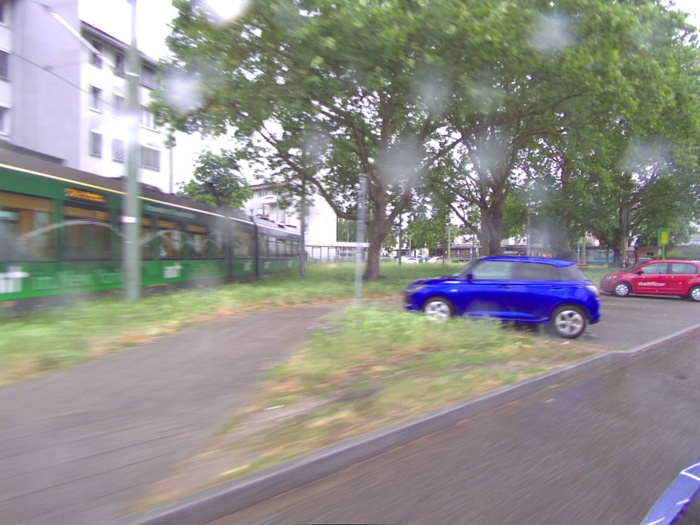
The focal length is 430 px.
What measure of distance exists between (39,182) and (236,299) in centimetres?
471

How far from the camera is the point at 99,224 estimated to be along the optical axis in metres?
10.2

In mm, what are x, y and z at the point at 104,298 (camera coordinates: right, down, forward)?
(-5281, 732, 9299)

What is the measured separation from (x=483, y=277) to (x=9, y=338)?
7.60 meters

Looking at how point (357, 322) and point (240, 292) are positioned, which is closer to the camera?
point (357, 322)

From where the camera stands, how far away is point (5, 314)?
6532 millimetres

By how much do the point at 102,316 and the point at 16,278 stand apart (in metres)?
2.22

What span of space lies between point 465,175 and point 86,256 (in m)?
29.5

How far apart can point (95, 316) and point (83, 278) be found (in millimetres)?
3060

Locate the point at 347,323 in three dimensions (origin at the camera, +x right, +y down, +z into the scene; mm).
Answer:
(-40, 941, 6999)

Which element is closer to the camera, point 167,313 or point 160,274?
point 167,313

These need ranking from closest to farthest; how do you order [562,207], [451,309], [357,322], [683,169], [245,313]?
1. [357,322]
2. [451,309]
3. [245,313]
4. [683,169]
5. [562,207]

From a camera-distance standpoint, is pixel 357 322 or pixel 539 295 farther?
pixel 539 295

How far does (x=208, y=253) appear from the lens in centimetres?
1598

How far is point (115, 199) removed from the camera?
35.5ft

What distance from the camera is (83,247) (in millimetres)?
9670

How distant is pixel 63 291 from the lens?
9101 mm

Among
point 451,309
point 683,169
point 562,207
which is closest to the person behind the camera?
point 451,309

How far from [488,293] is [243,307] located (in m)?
5.54

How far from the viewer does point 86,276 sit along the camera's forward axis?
384 inches

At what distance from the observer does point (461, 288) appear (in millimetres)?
8780

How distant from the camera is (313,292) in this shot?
39.6 ft

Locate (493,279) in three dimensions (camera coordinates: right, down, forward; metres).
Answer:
(2.84, 0.33, 8.62)
